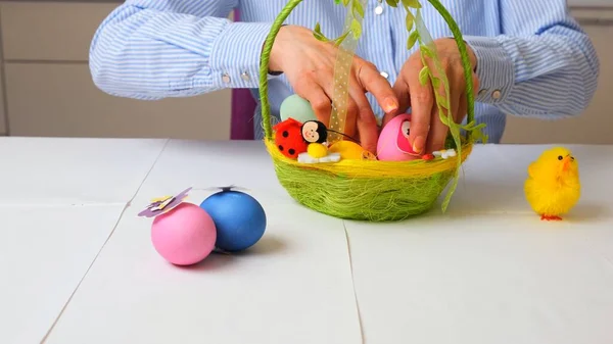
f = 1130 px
> Would you mind estimating how wide the painted easter egg near (235, 219) is?
4.6 cm
> Width across the pink easter egg near (184, 235), please.
Roughly 4.3 cm.
> closer to camera: the pink easter egg near (184, 235) or the shirt cuff near (491, 69)?
Looks like the pink easter egg.
> Let me know the depth of the painted easter egg near (235, 219).
Approximately 82.1 cm.
